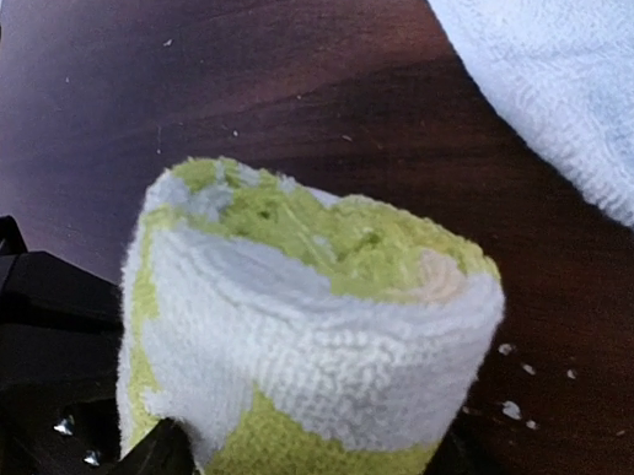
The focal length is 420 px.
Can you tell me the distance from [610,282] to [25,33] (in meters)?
0.461

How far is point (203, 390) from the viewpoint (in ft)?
0.242

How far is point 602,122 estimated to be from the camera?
0.059 meters

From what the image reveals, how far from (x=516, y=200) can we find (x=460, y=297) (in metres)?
0.030

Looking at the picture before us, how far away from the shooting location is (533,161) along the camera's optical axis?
0.078 metres

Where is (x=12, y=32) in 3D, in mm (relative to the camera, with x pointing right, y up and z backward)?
(-342, 228, -341)

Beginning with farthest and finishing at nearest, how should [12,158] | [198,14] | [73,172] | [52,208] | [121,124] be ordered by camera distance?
[12,158] > [52,208] > [73,172] > [121,124] > [198,14]

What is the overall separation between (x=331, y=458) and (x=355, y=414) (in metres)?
0.012

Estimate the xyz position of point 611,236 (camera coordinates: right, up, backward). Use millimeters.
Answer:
(59, 0, -70)

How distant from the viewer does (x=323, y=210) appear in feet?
0.262

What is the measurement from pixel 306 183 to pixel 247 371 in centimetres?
6.1

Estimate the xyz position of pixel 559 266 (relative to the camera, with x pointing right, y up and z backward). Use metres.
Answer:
(0.051, -0.007, -0.077)

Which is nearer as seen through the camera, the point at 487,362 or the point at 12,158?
the point at 487,362

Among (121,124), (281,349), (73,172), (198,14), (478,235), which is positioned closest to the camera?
(281,349)

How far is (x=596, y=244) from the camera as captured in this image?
0.072 metres

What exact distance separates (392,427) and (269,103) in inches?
3.72

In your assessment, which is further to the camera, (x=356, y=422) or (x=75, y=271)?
(x=75, y=271)

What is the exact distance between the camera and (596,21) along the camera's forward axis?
6.1cm

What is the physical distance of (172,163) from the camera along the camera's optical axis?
0.151 m

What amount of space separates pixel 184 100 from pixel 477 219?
112 mm

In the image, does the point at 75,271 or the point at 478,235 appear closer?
the point at 478,235

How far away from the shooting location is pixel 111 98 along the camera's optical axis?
181 millimetres

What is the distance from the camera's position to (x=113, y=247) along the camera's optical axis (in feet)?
0.620
